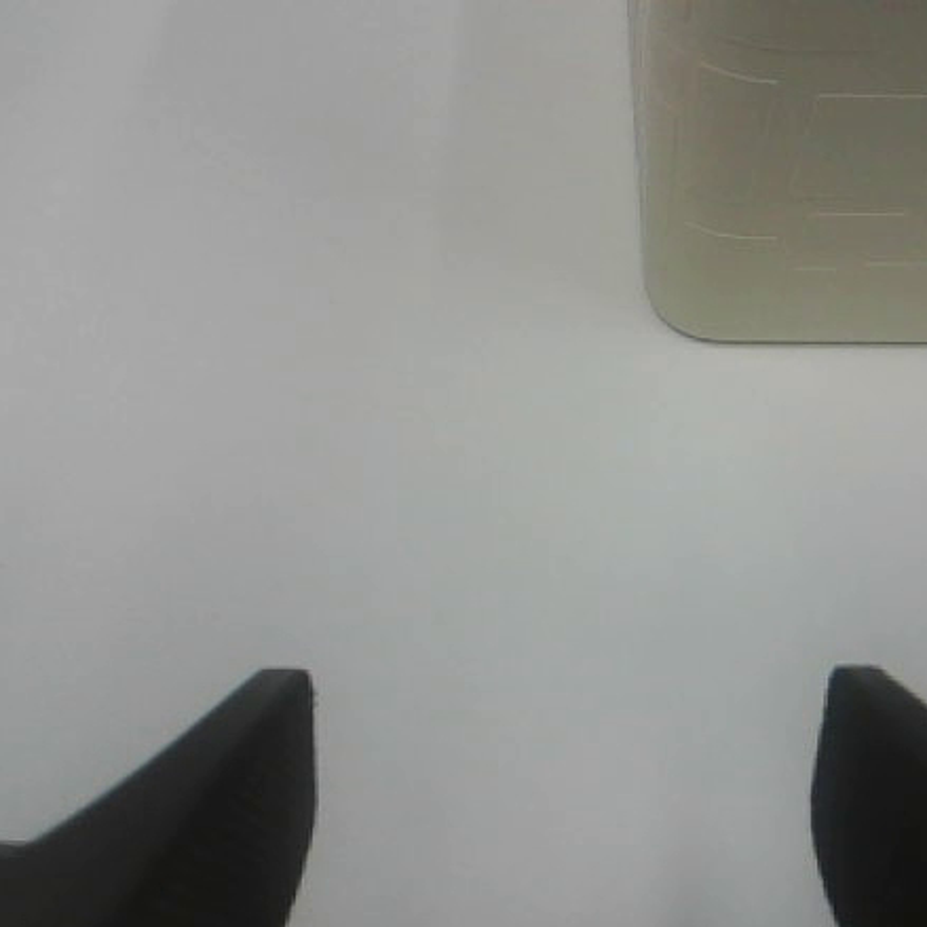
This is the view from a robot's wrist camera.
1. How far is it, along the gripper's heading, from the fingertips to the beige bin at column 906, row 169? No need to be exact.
roughly 24 cm
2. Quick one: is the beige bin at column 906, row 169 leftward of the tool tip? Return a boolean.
false
